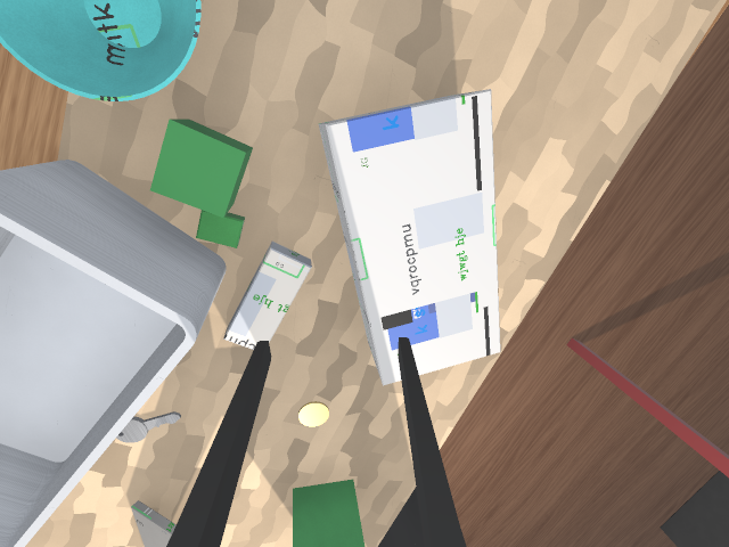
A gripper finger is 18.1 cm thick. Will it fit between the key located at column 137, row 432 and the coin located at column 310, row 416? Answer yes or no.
no
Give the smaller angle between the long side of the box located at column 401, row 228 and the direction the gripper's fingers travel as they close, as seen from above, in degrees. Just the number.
80
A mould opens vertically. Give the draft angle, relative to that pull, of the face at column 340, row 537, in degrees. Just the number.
0
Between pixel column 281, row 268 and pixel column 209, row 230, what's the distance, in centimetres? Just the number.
4.7
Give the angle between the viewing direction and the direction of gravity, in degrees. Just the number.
25
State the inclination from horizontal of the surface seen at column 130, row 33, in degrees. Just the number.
0
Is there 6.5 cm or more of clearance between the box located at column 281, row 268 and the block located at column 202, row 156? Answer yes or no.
no
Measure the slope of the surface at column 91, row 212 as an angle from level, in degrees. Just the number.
90
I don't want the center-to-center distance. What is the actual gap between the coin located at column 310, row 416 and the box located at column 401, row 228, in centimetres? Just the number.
6.6
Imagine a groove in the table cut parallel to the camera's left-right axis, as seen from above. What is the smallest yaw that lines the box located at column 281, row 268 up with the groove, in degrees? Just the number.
59
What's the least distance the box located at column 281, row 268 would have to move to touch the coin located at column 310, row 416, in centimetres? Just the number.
6.7
